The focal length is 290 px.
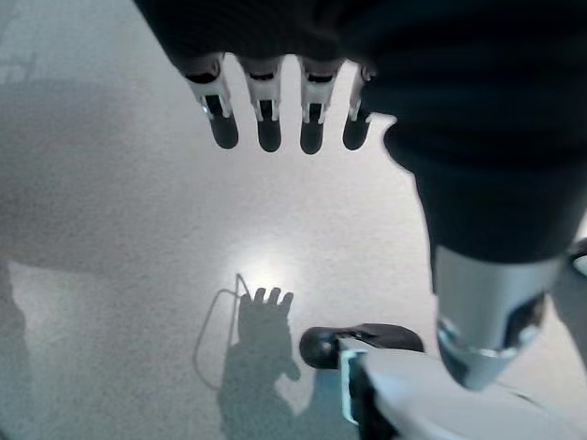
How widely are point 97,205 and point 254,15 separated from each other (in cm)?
52.3

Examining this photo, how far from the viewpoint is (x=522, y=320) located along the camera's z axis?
7.9cm

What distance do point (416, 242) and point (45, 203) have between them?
0.627m

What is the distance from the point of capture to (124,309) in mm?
431

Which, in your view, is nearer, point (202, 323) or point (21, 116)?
point (202, 323)

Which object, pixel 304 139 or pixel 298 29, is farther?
pixel 304 139

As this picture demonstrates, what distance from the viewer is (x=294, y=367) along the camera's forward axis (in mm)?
421

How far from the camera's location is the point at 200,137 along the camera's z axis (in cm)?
56.2

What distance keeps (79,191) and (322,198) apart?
410 mm

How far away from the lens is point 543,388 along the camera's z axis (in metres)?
0.464

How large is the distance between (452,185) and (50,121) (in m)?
0.687

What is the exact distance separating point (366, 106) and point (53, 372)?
52.6 cm

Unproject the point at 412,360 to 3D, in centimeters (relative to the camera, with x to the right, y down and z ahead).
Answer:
(9.6, 11.3, 22.6)

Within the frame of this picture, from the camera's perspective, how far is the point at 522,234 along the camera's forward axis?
0.222 feet

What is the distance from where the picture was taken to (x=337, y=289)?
1.555ft

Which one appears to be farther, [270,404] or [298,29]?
[270,404]

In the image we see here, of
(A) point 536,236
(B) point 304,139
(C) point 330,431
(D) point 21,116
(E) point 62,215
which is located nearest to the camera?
(A) point 536,236

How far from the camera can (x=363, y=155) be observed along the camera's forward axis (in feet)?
1.920

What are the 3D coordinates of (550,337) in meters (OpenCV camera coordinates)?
(0.460, 0.211, 0.500)

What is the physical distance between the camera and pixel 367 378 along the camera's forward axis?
0.707 feet

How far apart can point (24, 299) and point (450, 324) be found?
559 millimetres

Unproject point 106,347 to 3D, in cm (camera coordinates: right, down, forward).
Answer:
(-26.5, 18.2, 40.9)

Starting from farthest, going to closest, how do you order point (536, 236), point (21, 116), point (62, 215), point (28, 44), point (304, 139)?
point (28, 44) → point (21, 116) → point (62, 215) → point (304, 139) → point (536, 236)
